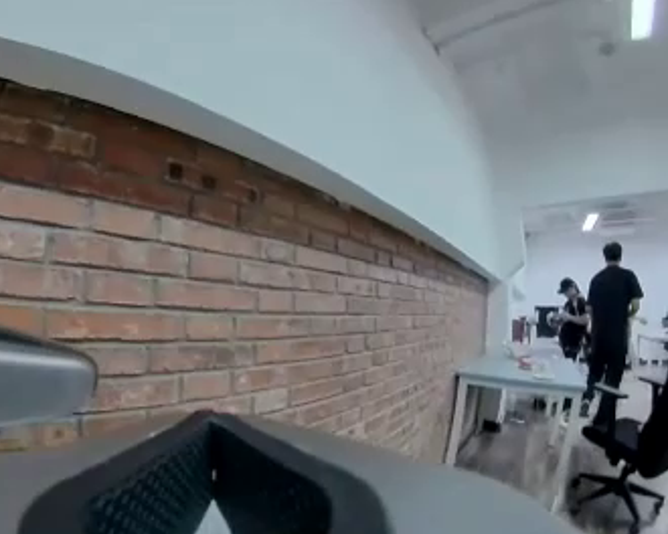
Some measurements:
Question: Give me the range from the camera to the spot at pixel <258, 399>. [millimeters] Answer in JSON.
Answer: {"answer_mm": 625}

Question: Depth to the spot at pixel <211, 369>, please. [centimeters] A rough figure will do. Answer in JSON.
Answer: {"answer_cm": 53}

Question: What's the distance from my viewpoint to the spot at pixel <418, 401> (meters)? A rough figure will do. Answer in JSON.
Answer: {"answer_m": 1.40}

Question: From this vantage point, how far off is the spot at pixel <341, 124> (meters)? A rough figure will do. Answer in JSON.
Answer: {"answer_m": 0.71}

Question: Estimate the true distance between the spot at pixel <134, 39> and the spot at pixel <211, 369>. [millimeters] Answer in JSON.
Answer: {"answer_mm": 573}

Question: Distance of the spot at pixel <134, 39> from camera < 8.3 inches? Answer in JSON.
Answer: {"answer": false}

